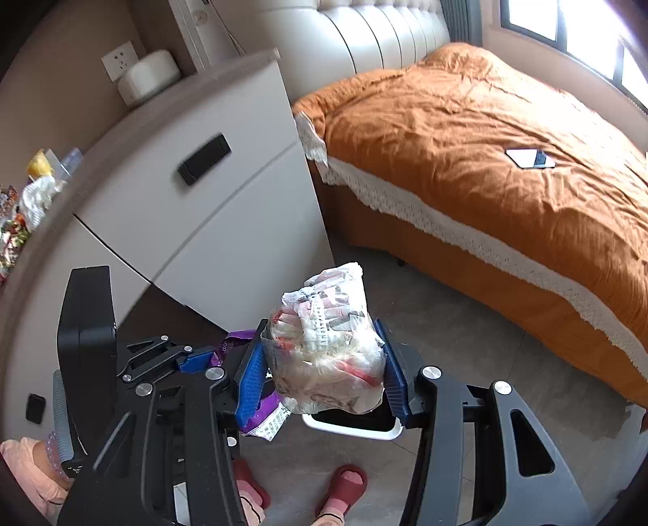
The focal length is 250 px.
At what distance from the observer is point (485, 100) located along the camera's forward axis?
23.45 inches

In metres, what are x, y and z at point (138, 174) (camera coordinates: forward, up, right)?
(0.205, 0.101, -0.205)

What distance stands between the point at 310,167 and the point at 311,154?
3.8cm

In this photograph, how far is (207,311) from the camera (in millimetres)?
395

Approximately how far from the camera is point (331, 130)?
1.902ft

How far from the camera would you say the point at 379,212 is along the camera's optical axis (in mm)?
656

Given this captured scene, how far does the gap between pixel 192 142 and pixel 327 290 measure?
0.266 metres

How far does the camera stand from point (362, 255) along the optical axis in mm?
980

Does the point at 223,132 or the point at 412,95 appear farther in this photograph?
the point at 412,95

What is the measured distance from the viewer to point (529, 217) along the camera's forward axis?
36.6 cm

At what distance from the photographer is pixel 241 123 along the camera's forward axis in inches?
11.23

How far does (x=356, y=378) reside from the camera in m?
0.087

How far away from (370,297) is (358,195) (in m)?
0.414

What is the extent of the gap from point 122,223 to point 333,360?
11.01 inches

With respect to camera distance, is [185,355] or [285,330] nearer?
[285,330]

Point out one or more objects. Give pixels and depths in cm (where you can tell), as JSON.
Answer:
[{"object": "phone", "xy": [530, 158]}, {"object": "purple bag", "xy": [239, 338], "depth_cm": 19.4}, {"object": "orange cover", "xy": [485, 162], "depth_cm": 43.9}, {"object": "white cabinet", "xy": [194, 194], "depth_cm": 28.4}, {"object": "white-rimmed trash bin", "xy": [352, 431], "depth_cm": 41.4}]

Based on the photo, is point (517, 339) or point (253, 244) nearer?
point (253, 244)

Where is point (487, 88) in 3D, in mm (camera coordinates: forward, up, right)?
(673, 753, 695)
